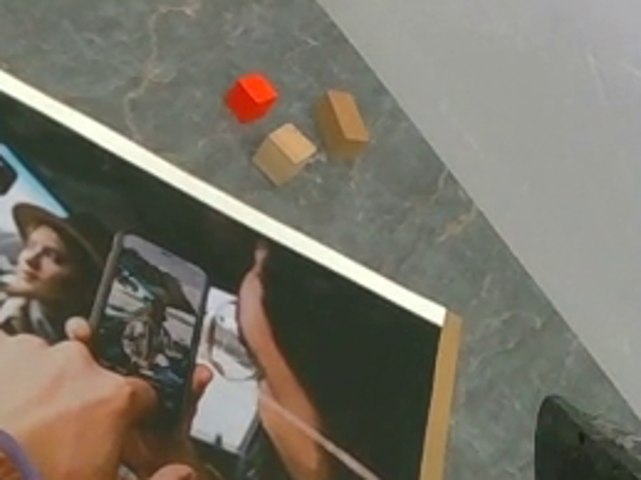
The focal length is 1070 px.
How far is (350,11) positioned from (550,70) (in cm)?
20.5

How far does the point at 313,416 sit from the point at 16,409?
0.648 feet

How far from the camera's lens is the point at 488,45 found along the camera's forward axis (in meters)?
0.924

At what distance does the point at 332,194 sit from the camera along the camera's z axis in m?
0.835

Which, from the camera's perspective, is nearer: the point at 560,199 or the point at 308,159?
the point at 308,159

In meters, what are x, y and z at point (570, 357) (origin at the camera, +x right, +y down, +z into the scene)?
(0.196, 0.094, 0.865)

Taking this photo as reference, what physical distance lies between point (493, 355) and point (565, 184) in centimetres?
17.3

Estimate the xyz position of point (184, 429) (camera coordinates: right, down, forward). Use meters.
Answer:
(-0.082, 0.113, 0.631)

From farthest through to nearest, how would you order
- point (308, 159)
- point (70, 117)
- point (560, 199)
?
1. point (560, 199)
2. point (308, 159)
3. point (70, 117)

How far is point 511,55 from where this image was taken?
0.913 m

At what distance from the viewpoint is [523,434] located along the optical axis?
78.6 centimetres

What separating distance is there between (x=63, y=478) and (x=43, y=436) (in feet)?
0.087

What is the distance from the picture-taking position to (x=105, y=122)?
0.754 meters

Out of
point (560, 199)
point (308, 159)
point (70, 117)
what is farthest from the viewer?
point (560, 199)

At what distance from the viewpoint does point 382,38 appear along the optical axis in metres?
0.985

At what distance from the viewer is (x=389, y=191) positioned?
871 millimetres

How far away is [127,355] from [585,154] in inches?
17.07

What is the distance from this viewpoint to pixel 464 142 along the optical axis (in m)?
0.959

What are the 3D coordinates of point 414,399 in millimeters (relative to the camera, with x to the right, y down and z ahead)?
(63, 111, 744)

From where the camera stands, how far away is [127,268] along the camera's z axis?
0.680 m

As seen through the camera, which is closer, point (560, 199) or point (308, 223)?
point (308, 223)

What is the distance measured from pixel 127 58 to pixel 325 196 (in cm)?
18.3
